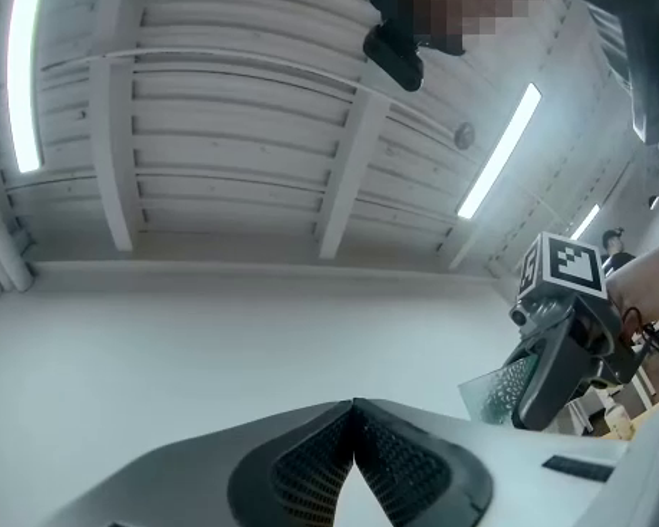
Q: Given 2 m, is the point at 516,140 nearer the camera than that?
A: Yes
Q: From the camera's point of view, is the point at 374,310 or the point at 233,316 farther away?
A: Probably the point at 374,310.
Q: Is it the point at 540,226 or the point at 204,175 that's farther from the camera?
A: The point at 540,226.
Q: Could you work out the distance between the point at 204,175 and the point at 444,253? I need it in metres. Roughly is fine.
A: 2.2 m
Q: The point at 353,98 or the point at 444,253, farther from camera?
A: The point at 444,253 sits farther back.
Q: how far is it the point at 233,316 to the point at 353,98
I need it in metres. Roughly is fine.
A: ~1.5 m
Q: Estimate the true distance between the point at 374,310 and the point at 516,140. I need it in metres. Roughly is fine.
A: It comes to 1.5 m.
